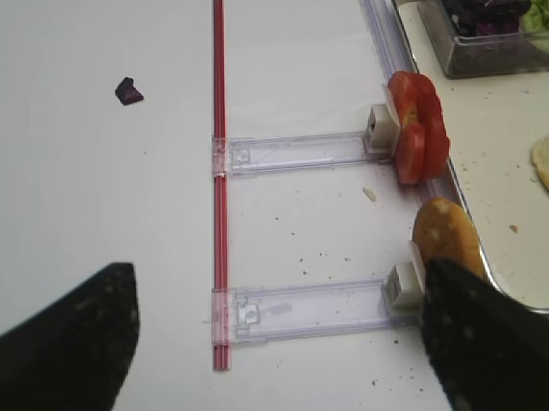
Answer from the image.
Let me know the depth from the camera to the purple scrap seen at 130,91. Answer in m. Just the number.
0.455
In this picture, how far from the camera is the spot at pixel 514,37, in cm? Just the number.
41.0
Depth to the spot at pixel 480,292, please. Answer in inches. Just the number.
3.8
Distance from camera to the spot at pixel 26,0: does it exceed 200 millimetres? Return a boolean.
true
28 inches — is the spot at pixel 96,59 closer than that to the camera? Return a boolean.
true
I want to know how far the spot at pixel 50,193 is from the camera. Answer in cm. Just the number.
39.7
